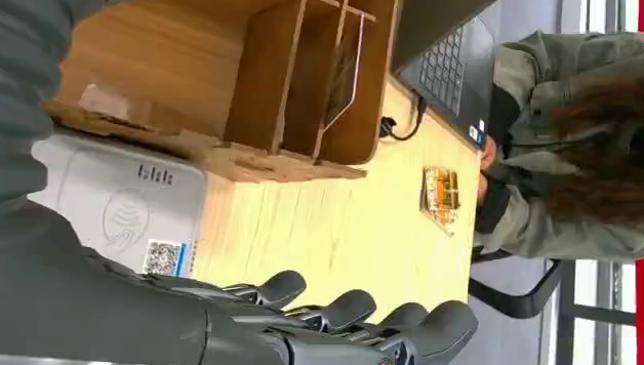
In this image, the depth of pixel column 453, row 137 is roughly 63 cm.
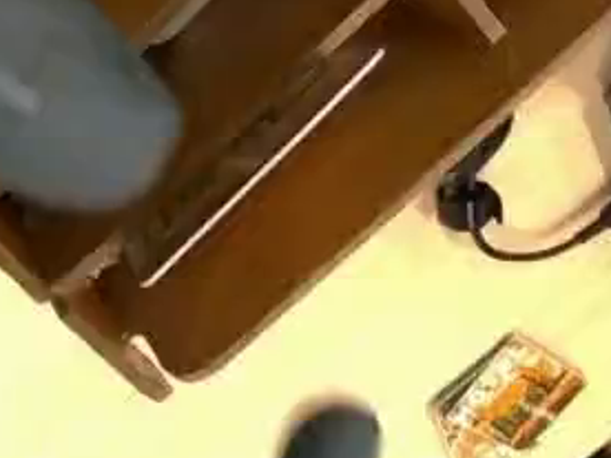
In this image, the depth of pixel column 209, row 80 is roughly 21 cm.
